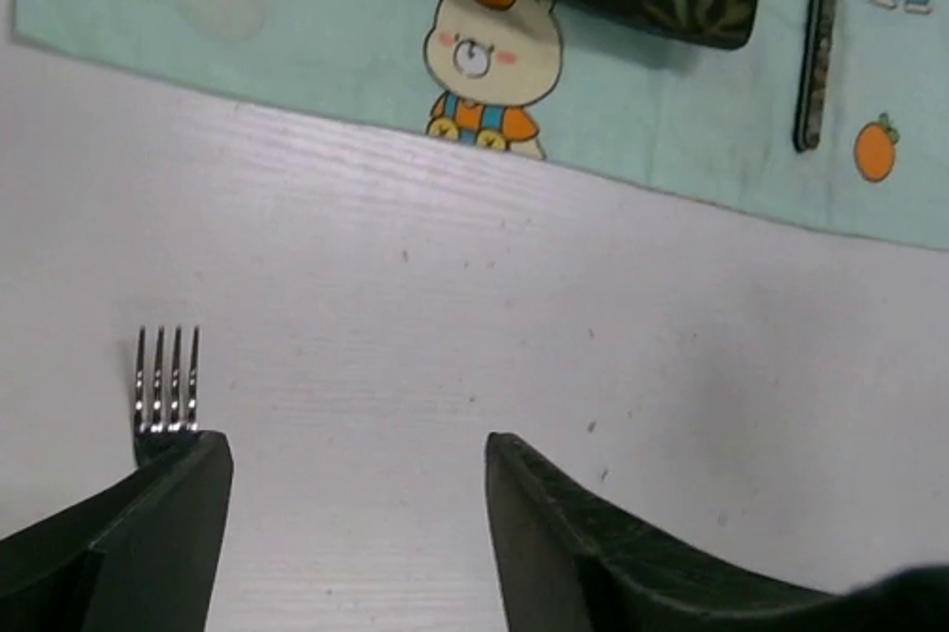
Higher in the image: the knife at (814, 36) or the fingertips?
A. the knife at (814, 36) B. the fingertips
A
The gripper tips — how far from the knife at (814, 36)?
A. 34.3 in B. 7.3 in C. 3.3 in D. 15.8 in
D
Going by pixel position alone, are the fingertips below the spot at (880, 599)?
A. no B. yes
A
